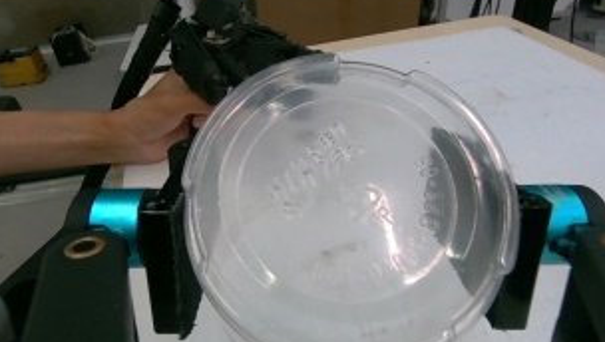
**Question:** The surface at 293,237 is how far from the camera? (Unit: centimetres) Use a full sentence.
**Answer:** By my estimate, the surface at 293,237 is 8.1 centimeters from the camera.

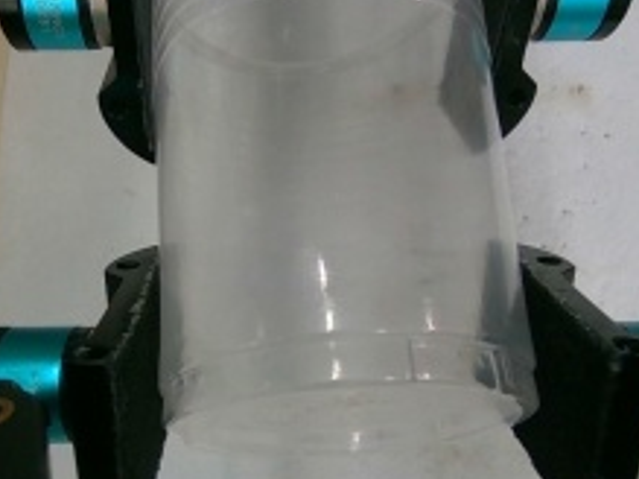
**Question:** The surface at 88,16 is how far from the camera? (Unit: centimetres) Use a full sentence.
**Answer:** By my estimate, the surface at 88,16 is 8.3 centimeters from the camera.

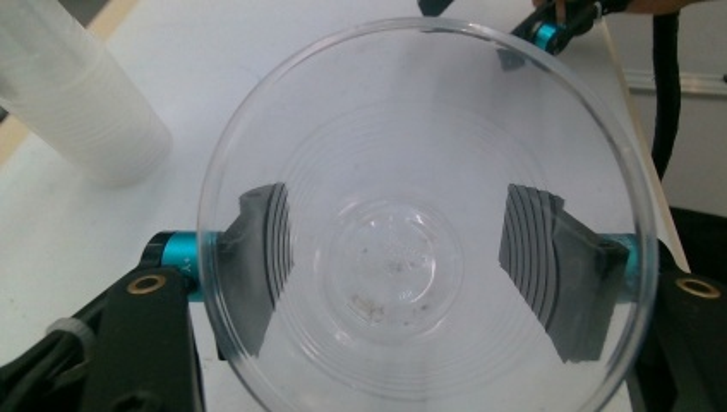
**Question:** The surface at 78,236 is how far from the camera? (Unit: centimetres) Use a full sentence.
**Answer:** By my estimate, the surface at 78,236 is 26.7 centimeters from the camera.

